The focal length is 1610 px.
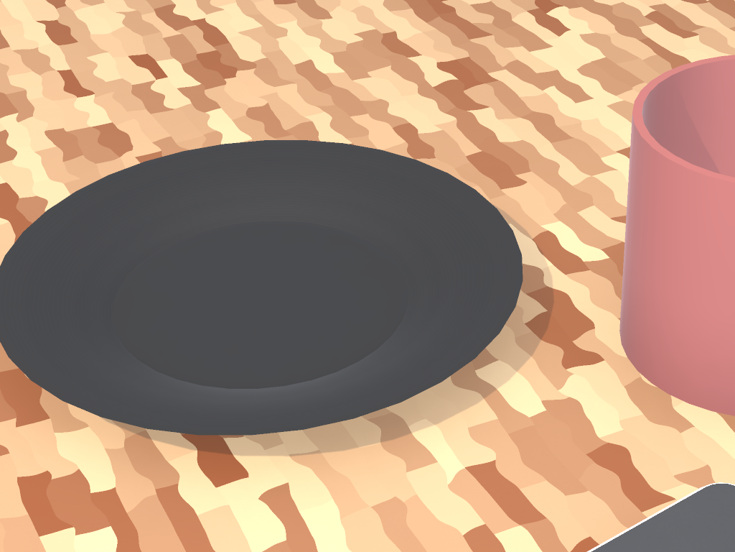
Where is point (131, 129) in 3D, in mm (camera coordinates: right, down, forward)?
(-101, -63, 694)

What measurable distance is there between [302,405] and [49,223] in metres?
0.15

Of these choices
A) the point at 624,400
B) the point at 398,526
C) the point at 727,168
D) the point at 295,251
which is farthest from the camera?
the point at 295,251

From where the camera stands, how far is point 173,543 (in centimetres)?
47.7

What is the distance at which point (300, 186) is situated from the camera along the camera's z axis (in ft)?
2.06

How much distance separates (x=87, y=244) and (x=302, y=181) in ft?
0.29

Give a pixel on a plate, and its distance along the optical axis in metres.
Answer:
(258, 287), 0.581 metres

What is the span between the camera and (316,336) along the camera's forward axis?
55.4 centimetres

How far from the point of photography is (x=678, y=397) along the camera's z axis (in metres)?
0.52

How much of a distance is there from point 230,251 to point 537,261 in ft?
0.37

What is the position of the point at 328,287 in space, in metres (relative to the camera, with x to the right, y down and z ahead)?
(-0.014, 0.004, 0.579)

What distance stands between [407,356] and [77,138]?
0.23 m

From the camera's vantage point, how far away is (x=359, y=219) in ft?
2.01

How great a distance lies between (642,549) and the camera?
0.46m

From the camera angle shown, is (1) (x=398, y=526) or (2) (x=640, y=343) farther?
(2) (x=640, y=343)

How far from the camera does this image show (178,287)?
0.58m

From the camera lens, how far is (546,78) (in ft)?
2.36

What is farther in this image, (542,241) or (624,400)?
(542,241)
